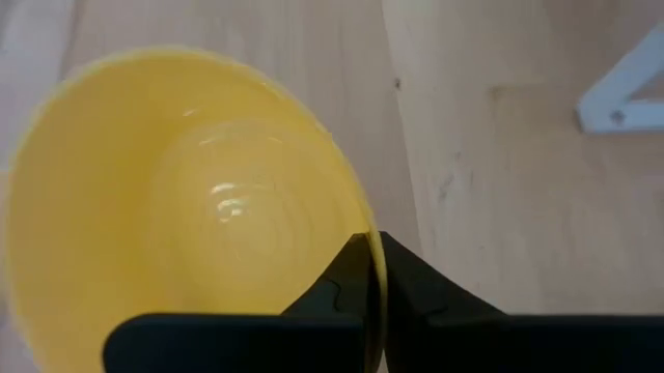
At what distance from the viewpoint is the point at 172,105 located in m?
0.114

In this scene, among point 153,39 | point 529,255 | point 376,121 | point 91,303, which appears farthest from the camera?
point 153,39

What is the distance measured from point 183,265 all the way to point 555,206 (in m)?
0.165

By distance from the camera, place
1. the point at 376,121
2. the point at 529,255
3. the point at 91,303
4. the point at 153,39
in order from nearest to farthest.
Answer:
the point at 91,303 → the point at 529,255 → the point at 376,121 → the point at 153,39

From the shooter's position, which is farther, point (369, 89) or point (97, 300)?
point (369, 89)

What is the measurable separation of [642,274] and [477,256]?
68mm

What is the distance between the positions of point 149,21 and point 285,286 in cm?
18.5

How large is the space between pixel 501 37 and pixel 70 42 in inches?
10.03

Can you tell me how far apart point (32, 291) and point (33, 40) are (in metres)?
0.179

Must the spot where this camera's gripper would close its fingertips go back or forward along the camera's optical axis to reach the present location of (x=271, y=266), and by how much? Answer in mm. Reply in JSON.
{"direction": "forward", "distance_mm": 22}

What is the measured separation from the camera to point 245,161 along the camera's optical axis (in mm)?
127

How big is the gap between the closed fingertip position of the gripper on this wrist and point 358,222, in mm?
10

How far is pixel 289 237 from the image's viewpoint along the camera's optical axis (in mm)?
129

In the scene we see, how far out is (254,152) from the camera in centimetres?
12.6

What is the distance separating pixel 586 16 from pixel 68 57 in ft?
0.995

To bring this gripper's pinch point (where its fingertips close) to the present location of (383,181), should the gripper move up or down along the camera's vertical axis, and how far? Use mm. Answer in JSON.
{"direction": "up", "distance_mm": 22}

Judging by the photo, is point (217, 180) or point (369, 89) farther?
point (369, 89)

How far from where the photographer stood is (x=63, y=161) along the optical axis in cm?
10.7

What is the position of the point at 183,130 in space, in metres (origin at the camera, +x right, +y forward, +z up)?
(-0.055, 0.123, 0.022)

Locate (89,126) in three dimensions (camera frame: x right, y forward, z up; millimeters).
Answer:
(-78, 107, 20)

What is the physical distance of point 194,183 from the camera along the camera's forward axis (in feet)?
0.427

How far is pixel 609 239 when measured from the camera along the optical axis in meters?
0.147

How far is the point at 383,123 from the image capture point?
17.3 cm

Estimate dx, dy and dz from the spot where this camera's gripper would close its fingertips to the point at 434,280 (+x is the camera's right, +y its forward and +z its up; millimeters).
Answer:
(11, -37, -1)

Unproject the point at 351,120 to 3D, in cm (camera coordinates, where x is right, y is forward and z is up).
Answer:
(0.9, 17.4, 3.6)

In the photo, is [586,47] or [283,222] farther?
[586,47]

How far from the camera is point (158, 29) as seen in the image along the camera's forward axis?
203 millimetres
